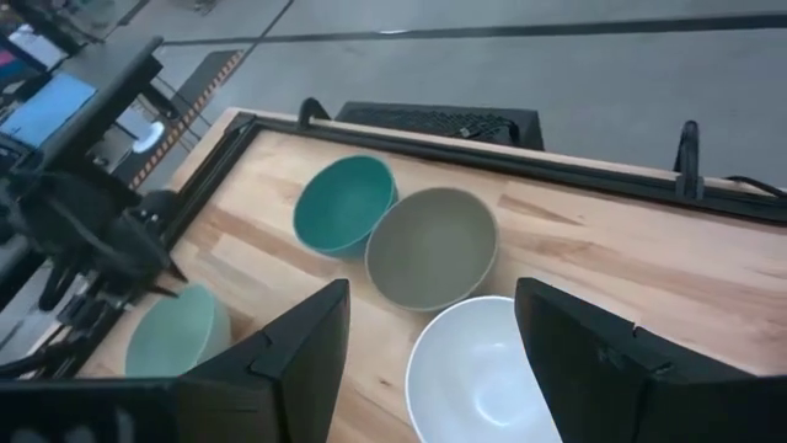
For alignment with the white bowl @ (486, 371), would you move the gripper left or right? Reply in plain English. To reach the white bowl @ (486, 371), the hand has to go right.
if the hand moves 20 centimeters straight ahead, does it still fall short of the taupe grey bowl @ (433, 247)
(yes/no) yes
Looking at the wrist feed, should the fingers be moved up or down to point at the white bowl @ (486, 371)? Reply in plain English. In the wrist camera frame, the gripper points at the white bowl @ (486, 371) by going down.
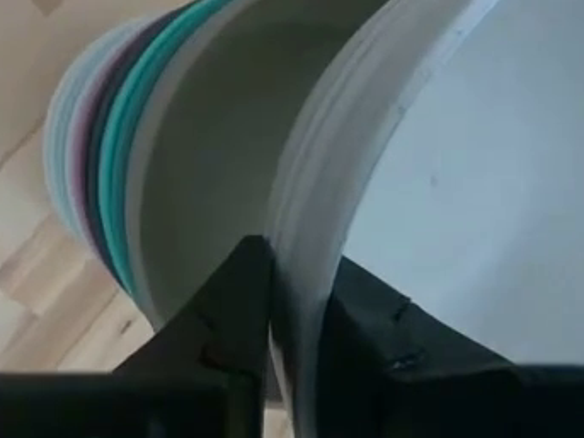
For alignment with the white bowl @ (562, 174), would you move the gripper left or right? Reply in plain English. To reach the white bowl @ (562, 174), the hand has to go right.
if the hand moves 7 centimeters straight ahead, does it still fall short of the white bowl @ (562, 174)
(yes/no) no
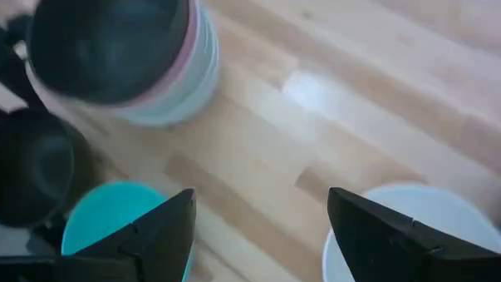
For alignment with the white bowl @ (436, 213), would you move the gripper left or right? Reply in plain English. To reach the white bowl @ (436, 213), the hand has to go right.
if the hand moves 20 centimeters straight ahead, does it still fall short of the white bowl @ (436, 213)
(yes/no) no
